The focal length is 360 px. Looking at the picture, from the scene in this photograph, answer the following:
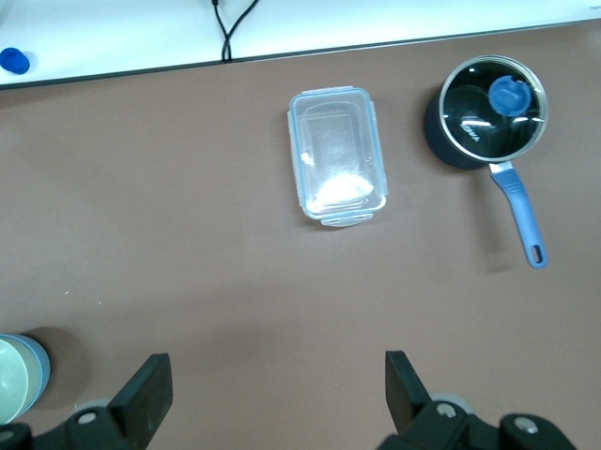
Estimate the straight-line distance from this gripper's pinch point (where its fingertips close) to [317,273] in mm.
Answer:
471

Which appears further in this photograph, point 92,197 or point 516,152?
point 92,197

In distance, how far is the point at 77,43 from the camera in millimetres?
632

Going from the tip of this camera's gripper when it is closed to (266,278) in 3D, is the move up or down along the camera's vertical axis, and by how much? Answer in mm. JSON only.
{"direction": "down", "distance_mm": 31}

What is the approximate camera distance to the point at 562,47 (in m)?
0.658

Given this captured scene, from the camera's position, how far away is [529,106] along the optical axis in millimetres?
573

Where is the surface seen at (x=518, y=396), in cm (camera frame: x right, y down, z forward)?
(38.0, 29.9, 63.4)

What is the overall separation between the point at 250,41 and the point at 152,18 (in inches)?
6.98

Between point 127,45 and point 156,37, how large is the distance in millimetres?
53

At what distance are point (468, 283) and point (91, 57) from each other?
2.540 feet

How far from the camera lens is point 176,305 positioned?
2.047 ft

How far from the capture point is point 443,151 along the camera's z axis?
0.610 meters

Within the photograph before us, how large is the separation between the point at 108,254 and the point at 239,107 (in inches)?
13.52

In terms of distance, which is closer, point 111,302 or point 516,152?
point 516,152

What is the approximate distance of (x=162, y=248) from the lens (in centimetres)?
62.7

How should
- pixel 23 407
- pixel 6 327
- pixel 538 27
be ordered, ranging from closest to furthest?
1. pixel 23 407
2. pixel 6 327
3. pixel 538 27

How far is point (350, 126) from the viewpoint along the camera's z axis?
58.4 cm

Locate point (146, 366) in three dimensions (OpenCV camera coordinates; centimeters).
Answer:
(-5.8, 5.2, 13.5)

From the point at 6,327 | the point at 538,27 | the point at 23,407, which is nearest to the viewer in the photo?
the point at 23,407

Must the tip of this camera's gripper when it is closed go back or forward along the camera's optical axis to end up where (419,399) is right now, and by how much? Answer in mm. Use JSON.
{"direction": "back", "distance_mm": 50}

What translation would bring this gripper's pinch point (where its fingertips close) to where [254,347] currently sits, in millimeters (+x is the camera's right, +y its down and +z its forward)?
(-73, 149, 461)

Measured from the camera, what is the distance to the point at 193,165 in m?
0.634

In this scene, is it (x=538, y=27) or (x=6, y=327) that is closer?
(x=6, y=327)

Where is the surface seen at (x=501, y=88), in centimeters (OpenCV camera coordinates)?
(28.9, -20.1, 52.4)

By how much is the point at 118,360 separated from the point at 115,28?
0.581m

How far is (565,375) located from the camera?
2.091ft

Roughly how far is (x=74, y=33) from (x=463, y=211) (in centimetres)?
75.5
